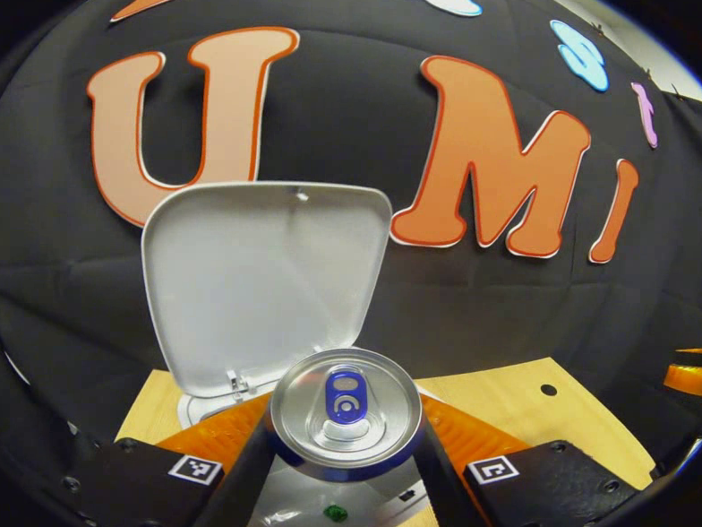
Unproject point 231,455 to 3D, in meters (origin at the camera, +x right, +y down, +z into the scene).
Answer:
(-0.041, 0.074, 0.071)

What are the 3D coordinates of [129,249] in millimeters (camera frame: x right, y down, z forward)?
(-332, -30, 340)

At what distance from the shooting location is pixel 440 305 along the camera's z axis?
487mm

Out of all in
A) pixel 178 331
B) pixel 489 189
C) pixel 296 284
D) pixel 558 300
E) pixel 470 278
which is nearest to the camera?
pixel 178 331

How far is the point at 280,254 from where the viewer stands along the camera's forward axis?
0.197m

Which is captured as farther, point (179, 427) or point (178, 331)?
point (179, 427)

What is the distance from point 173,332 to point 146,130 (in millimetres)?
292

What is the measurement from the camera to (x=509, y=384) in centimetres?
62.7

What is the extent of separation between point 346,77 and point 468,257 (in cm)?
34.4

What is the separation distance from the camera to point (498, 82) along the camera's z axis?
295 mm

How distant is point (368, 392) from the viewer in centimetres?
10.8

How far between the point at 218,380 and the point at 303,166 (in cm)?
27.2

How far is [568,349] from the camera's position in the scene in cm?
74.2

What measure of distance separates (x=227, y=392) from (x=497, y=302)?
50.6 centimetres

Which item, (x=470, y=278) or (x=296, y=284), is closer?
(x=296, y=284)

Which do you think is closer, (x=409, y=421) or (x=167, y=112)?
(x=409, y=421)

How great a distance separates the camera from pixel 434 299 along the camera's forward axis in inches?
18.70

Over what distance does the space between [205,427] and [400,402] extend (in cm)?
8.2

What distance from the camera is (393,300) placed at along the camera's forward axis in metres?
0.458

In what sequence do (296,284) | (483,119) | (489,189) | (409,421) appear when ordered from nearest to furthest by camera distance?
(409,421), (296,284), (483,119), (489,189)

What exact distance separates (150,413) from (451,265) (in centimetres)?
66.8

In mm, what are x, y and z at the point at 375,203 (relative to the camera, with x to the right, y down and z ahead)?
(20, -56, 230)

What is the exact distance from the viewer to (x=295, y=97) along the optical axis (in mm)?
273
